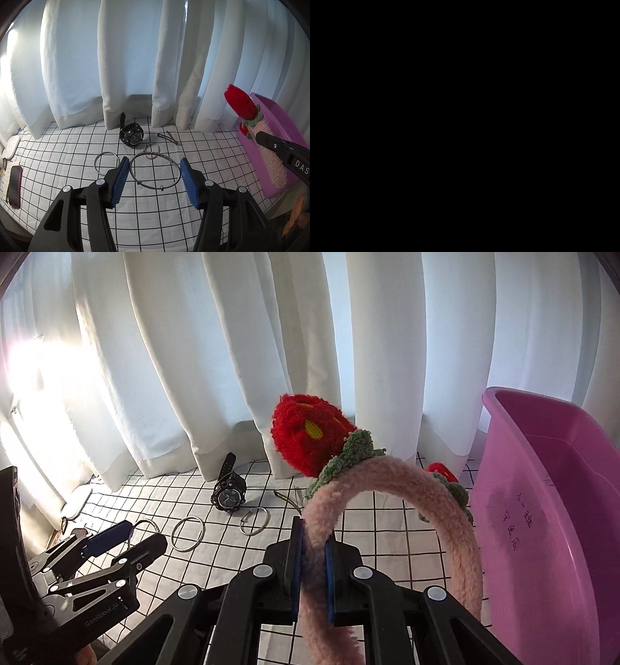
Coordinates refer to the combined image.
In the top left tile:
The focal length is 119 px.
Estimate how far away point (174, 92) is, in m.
0.34
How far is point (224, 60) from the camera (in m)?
0.23
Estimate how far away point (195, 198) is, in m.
0.07
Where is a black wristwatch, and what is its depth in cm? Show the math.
Position in the image: (132, 136)
Endpoints: (121, 141), (135, 122)
Span in pixels = √((135 - 121)² + (141 - 122)²) = 24 px
Real span ≈ 6.7 cm
Distance = focal length · real span / span in pixels = 119 · 6.7 / 24 = 33.2 cm
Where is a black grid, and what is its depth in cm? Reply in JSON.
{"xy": [58, 155], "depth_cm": 27.5}
